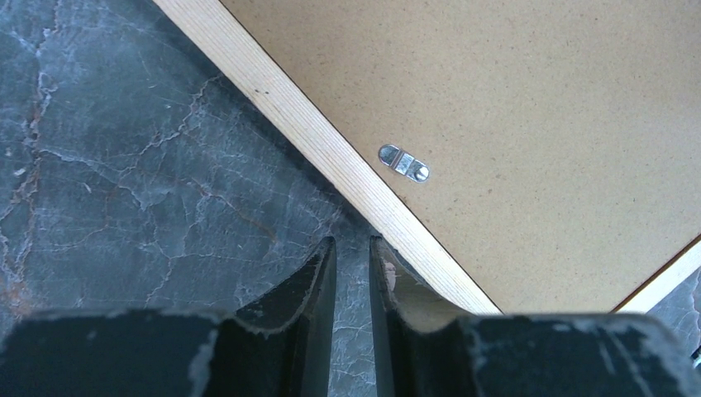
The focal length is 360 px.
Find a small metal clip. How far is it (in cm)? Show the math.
Position in the image: (395, 157)
Endpoints: (379, 149), (428, 177)
Apparent size = √((428 - 379)² + (177 - 149)²) = 56 px
True size ≈ 2.6 cm
Distance from the camera = focal length × true size / apparent size = 360 × 2.6 / 56 = 16.7 cm
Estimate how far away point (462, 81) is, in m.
0.152
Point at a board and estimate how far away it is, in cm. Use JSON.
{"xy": [555, 200], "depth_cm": 16.9}
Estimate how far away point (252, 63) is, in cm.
13.5
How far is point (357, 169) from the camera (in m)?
0.153
